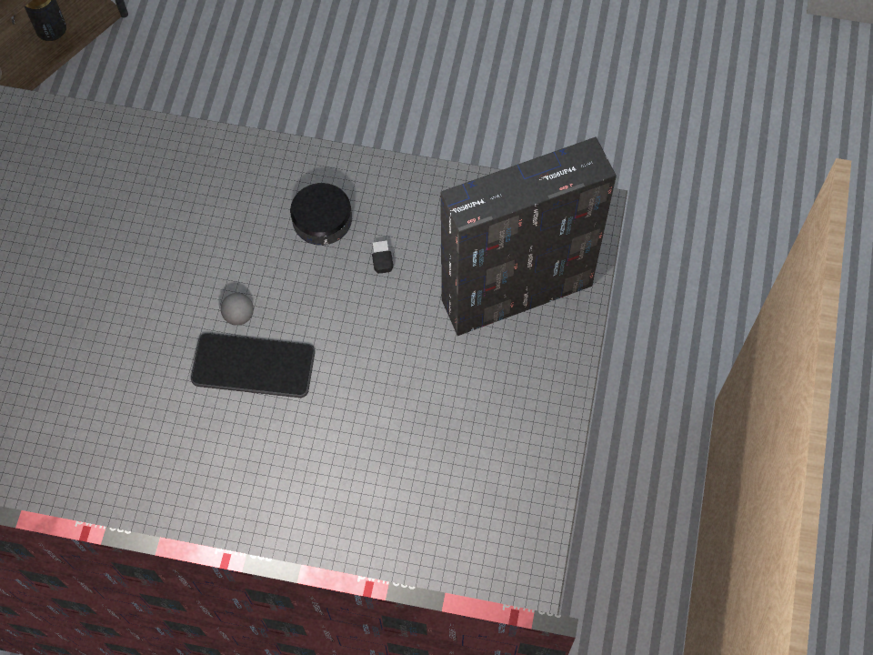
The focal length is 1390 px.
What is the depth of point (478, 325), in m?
1.893
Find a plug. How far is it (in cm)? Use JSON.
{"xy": [382, 257], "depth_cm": 193.1}
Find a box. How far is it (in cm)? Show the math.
Pixel: (524, 235)
Edge pixels: (441, 266), (608, 207)
Size in the image = sqrt((608 - 441)^2 + (266 - 207)^2) = 177 px
Physical size: about 22.6 cm
Depth = focal length * physical size / size in the image = 1390 * 22.6 / 177 = 177.5 cm
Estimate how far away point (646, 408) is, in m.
2.656
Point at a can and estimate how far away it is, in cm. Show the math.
Pixel: (321, 214)
Edge pixels: (315, 184), (327, 244)
Size in the image = sqrt((327 - 315)^2 + (244 - 184)^2) = 61 px
Physical size: about 8.8 cm
Depth = focal length * physical size / size in the image = 1390 * 8.8 / 61 = 200.5 cm
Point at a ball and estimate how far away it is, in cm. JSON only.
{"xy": [236, 308], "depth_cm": 187.1}
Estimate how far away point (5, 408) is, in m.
1.862
